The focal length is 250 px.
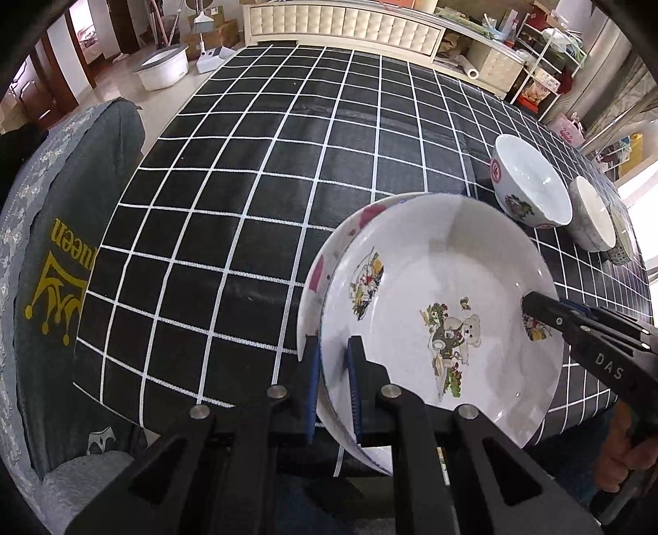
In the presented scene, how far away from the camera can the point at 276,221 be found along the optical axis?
188 millimetres

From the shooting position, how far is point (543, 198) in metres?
0.204

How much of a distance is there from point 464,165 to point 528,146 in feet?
0.293

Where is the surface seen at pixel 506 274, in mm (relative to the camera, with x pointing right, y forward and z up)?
(130, 155, 1)

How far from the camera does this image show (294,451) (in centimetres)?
13.6

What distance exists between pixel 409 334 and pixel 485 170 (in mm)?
227

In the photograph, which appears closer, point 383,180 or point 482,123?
point 383,180

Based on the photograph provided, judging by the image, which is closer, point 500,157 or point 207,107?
point 500,157

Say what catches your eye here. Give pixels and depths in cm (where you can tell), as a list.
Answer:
- patterned bowl (620, 246)
- large white bowl (534, 181): 20.7 cm
- white grid (287, 164): 20.7 cm
- grey-covered chair (61, 246)
- cream bowl (592, 217)

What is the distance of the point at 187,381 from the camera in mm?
142

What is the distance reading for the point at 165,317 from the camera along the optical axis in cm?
15.5

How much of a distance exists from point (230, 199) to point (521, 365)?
0.857 ft

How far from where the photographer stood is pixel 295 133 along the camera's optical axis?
0.728 ft

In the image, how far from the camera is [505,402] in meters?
0.127

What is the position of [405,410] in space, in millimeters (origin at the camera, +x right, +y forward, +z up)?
(22, 65, -40)

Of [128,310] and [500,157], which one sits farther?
[500,157]

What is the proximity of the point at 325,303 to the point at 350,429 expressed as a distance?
2.41 inches

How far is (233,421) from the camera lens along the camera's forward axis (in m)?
0.064
